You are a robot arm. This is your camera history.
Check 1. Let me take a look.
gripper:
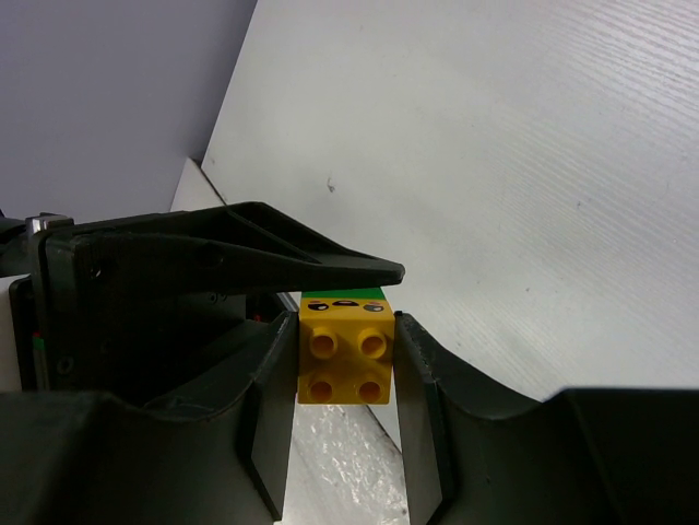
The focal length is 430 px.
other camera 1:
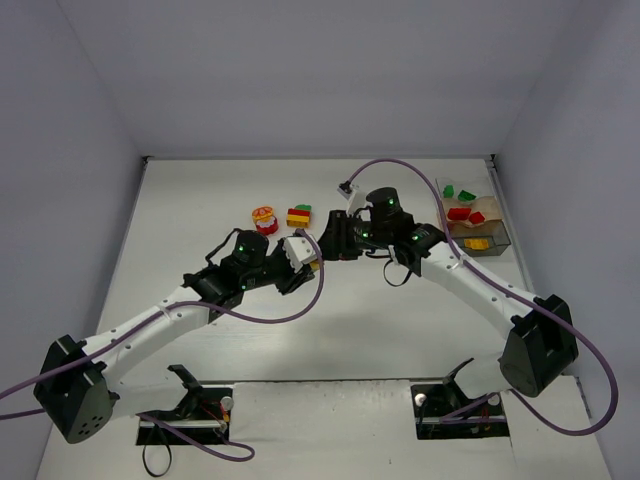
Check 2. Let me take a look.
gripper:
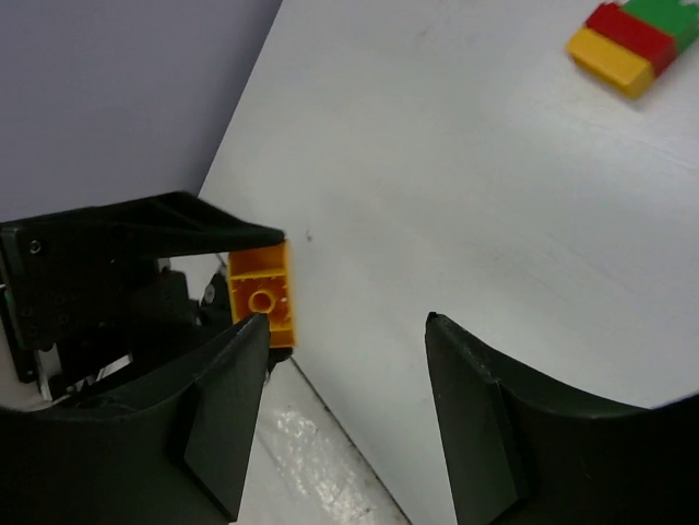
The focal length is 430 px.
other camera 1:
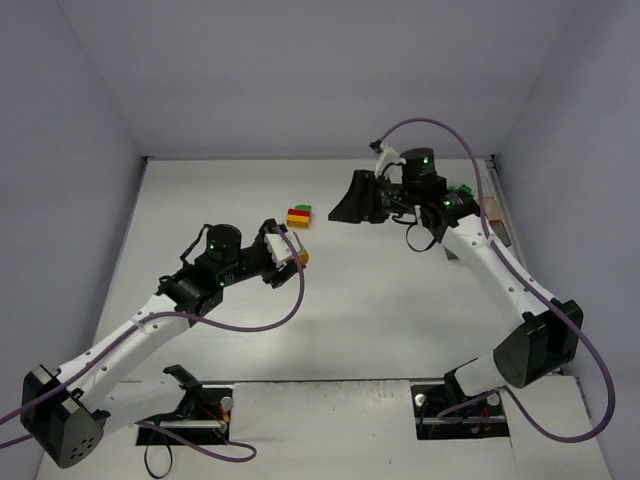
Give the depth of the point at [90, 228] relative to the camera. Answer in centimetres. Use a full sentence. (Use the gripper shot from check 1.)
The point at [90, 228] has a depth from the camera of 12.4 cm.

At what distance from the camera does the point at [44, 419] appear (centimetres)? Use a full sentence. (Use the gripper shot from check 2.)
Measured from the camera, the point at [44, 419] is 4.2 cm away.

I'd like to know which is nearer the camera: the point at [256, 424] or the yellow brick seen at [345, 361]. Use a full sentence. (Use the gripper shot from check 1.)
Comparing how far the point at [256, 424] and the yellow brick seen at [345, 361] are from the camera, the nearer is the point at [256, 424].

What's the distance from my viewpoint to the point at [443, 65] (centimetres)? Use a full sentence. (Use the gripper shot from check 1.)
The point at [443, 65] is at a depth of 36.5 cm.

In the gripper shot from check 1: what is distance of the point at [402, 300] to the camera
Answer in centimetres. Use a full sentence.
The photo places the point at [402, 300] at a depth of 39.4 cm.

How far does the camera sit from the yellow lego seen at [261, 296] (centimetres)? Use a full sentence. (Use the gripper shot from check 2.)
The range from the camera to the yellow lego seen at [261, 296] is 23.0 cm.

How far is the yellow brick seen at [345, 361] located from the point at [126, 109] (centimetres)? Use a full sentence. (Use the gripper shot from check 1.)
From the yellow brick seen at [345, 361] to the point at [126, 109] it is 62.1 cm.

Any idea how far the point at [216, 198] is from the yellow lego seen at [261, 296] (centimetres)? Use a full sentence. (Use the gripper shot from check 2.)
The distance separating the point at [216, 198] and the yellow lego seen at [261, 296] is roughly 52.6 cm.

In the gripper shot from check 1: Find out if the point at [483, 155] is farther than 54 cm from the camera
no

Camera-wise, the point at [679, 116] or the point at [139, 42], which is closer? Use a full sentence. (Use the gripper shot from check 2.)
Comparing the point at [679, 116] with the point at [139, 42], the nearer to the camera is the point at [679, 116].

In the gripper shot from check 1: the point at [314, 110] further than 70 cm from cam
no

